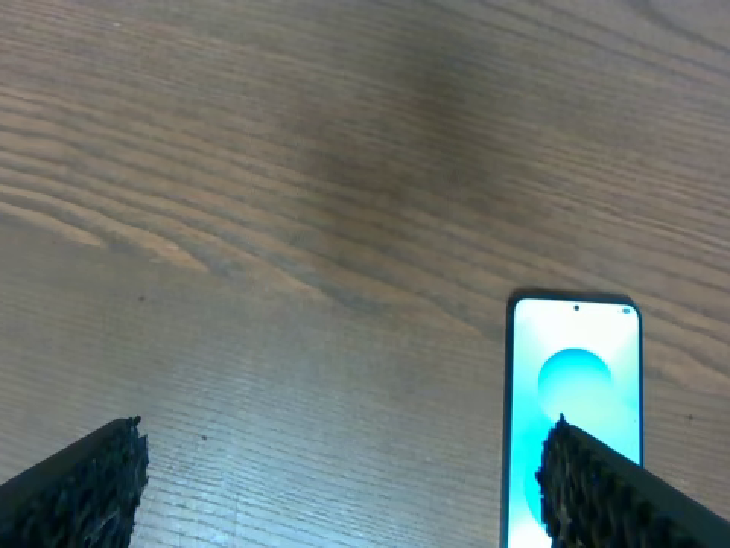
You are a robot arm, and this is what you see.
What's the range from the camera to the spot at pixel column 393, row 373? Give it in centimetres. Maybe 28.3 centimetres.
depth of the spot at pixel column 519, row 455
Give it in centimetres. Approximately 27.4 centimetres.
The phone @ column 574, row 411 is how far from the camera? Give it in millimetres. It's roughly 279 millimetres from the lens.
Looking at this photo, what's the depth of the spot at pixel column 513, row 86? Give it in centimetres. Approximately 31.6 centimetres.
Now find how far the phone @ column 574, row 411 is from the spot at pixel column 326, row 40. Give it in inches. 10.5 inches or so.
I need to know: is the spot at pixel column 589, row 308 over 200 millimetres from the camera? Yes.
